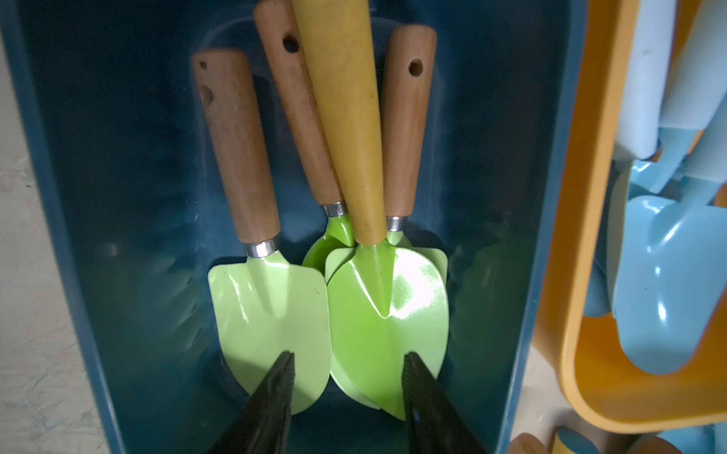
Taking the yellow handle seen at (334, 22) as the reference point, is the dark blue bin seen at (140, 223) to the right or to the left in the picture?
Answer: Left.
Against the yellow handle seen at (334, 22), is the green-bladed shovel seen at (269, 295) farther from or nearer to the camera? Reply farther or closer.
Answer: Farther.
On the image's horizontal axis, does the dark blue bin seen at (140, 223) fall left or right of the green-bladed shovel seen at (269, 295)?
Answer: Left.
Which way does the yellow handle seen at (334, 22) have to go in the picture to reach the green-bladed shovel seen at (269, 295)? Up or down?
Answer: Down.
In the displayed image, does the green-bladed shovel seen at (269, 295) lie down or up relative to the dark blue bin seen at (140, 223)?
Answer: Down.
